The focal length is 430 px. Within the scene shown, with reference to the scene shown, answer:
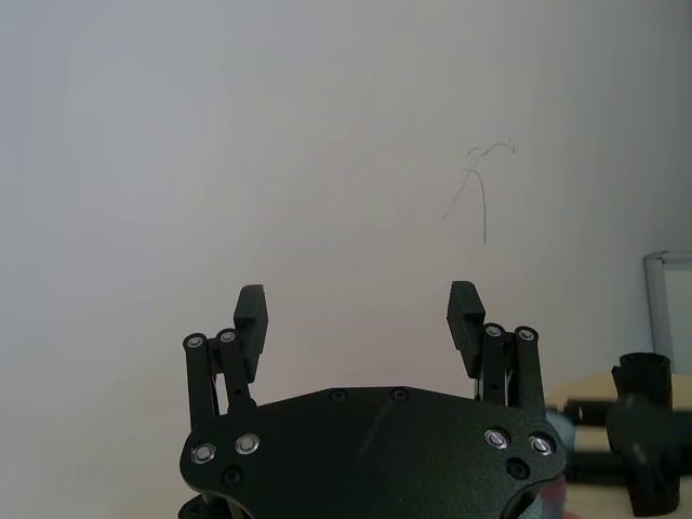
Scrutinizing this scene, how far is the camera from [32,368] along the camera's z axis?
0.380 meters

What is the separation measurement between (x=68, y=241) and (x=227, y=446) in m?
0.376

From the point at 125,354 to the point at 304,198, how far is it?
251 millimetres

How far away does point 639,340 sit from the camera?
81.9 cm

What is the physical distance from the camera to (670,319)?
0.803 metres

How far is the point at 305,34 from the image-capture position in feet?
1.660

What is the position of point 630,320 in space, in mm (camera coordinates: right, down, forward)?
(542, 107, 806)

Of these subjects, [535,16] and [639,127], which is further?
[639,127]

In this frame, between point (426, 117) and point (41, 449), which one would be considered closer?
point (41, 449)

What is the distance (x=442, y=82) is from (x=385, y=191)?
19.3 centimetres

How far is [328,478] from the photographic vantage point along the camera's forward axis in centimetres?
9.3

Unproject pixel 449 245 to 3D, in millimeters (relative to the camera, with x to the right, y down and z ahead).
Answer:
(146, -26, 606)

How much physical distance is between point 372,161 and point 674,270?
25.23 inches

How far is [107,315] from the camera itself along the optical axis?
40.8 cm

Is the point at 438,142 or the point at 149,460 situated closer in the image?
the point at 149,460

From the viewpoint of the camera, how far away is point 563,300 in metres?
0.716

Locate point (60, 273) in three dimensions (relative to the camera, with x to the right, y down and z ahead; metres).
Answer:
(-0.264, 0.008, 0.390)

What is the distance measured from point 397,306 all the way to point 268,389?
0.195m

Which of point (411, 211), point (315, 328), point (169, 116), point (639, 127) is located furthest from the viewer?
point (639, 127)

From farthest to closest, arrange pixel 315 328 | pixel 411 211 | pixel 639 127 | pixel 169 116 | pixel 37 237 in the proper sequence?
pixel 639 127 → pixel 411 211 → pixel 315 328 → pixel 169 116 → pixel 37 237

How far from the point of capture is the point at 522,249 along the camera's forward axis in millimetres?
674

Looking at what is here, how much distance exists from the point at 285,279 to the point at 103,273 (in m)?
0.185

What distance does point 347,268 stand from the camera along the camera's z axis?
53.0cm
